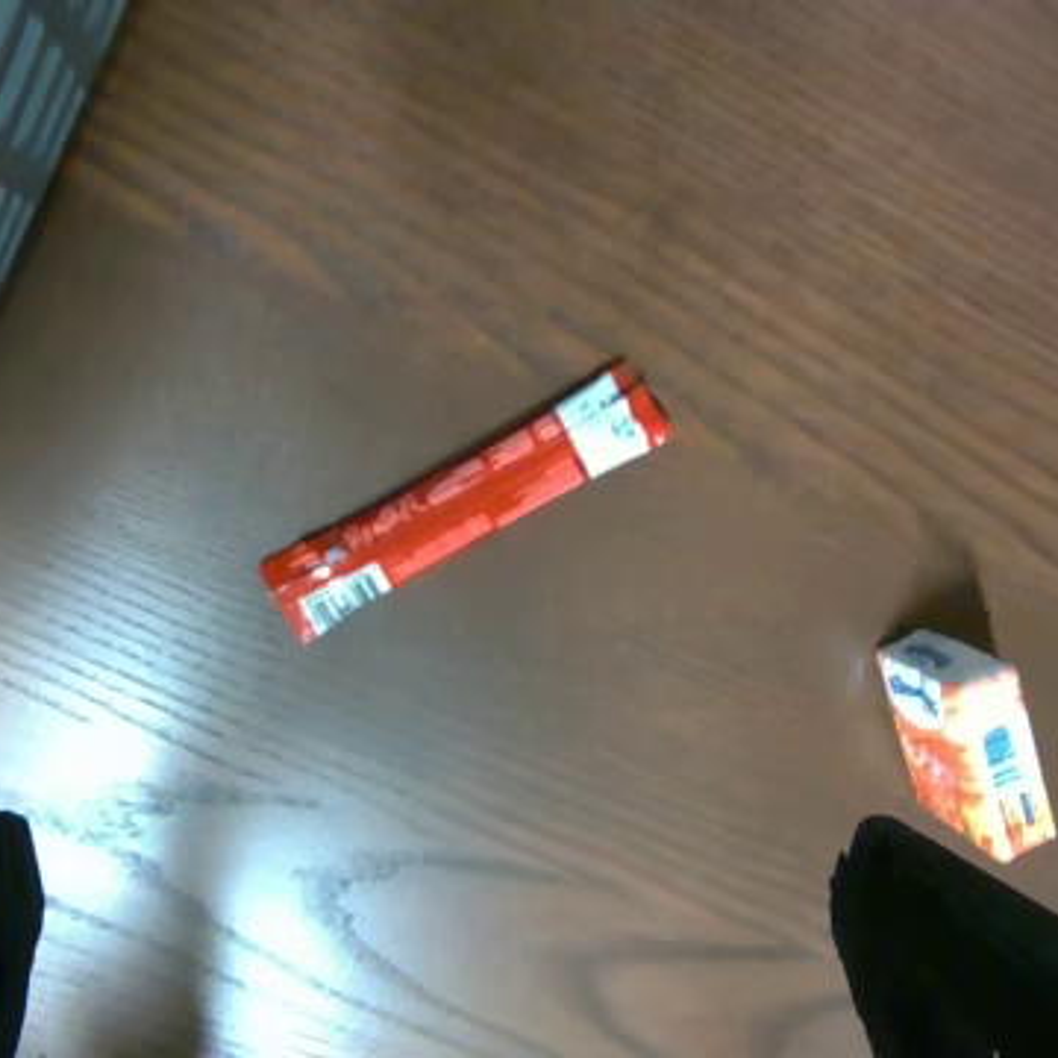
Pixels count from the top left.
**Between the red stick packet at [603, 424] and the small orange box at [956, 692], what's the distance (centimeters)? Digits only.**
15.8

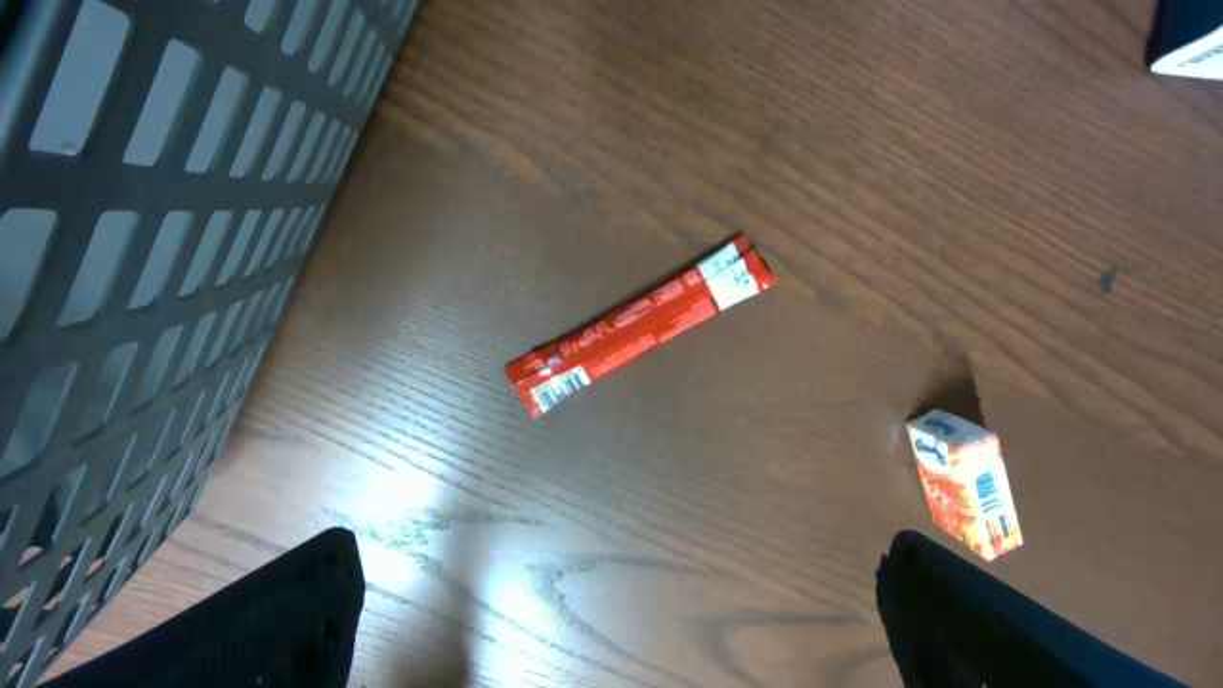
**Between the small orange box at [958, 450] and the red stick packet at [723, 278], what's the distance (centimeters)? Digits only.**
16.0

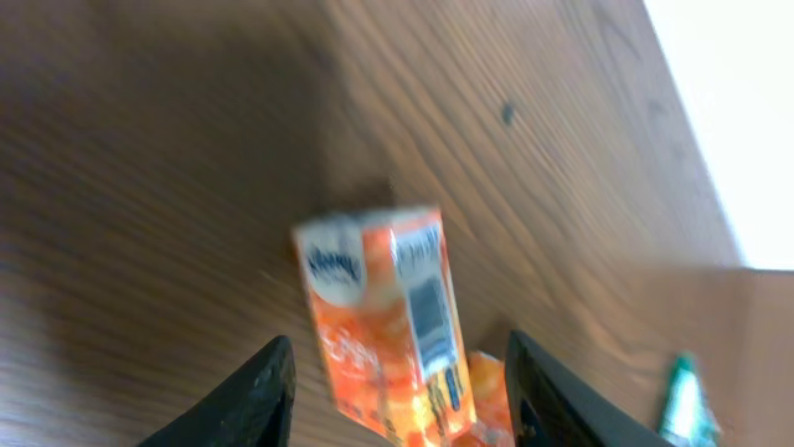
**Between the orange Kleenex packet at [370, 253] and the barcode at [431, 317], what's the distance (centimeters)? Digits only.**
2.7

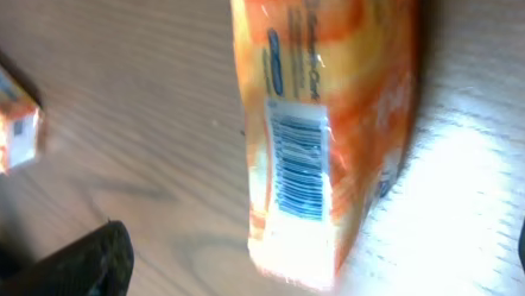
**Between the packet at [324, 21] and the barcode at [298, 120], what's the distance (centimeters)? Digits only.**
2.1

